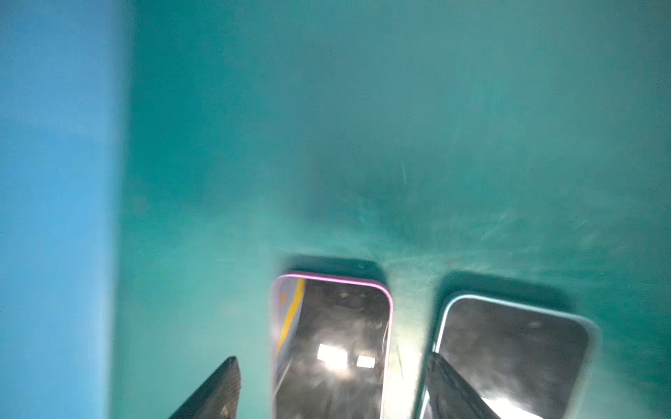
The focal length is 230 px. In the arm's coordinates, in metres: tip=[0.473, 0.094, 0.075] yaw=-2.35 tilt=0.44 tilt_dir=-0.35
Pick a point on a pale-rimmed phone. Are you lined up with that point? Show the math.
Pale-rimmed phone: at (509, 348)
Where the gripper would land: (344, 313)
Offset right in the image: about 0.091 m
Offset up in the image: about -0.011 m
Image right, in the arm's axes = (cos(yaw), sin(yaw)) = (cos(-2.35), sin(-2.35)) = (-0.703, -0.711)
Image up, in the arm's axes = (-sin(yaw), cos(yaw)) = (0.711, -0.703)
Move = offset right * image right + offset up * image up = 0.091 * (-0.703, -0.711) + (-0.011) * (0.711, -0.703) = (-0.072, -0.057) m
New position = tip + move = (0.473, 0.094) + (-0.072, -0.057) = (0.401, 0.037) m
Length of the move = sqrt((-0.072)^2 + (-0.057)^2) = 0.092 m
Lined up (within 0.02 m)? 0.092 >= 0.02, so no
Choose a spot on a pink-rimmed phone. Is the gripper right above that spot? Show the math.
Pink-rimmed phone: at (330, 345)
Where the gripper would land: (344, 313)
Offset right in the image: about -0.009 m
Offset up in the image: about -0.020 m
Image right, in the arm's axes = (cos(yaw), sin(yaw)) = (cos(-2.35), sin(-2.35)) = (-0.703, -0.711)
Image up, in the arm's axes = (-sin(yaw), cos(yaw)) = (0.711, -0.703)
Move = offset right * image right + offset up * image up = -0.009 * (-0.703, -0.711) + (-0.020) * (0.711, -0.703) = (-0.008, 0.020) m
New position = tip + move = (0.473, 0.094) + (-0.008, 0.020) = (0.465, 0.114) m
Length of the move = sqrt((-0.008)^2 + 0.020^2) = 0.022 m
Lined up (within 0.02 m)? 0.022 >= 0.02, so no
